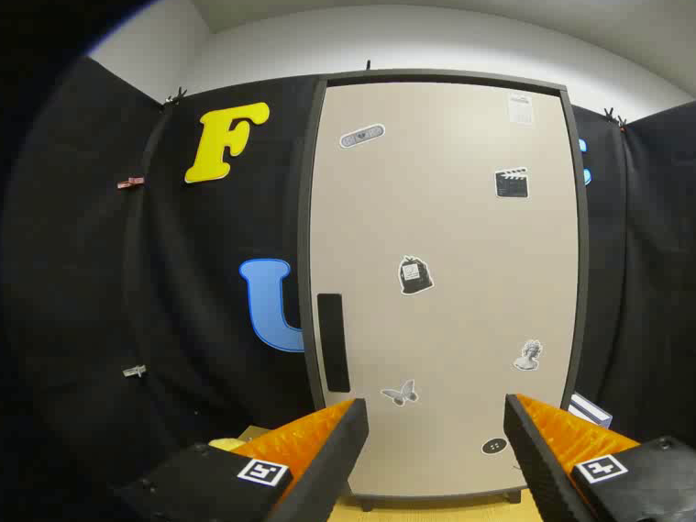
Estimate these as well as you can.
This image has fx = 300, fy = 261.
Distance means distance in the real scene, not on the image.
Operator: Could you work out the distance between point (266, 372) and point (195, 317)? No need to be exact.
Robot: 28 centimeters
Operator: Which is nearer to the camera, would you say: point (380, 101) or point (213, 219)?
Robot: Point (380, 101)
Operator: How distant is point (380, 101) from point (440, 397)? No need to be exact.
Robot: 46 centimeters
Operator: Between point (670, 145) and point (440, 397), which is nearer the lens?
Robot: Point (440, 397)
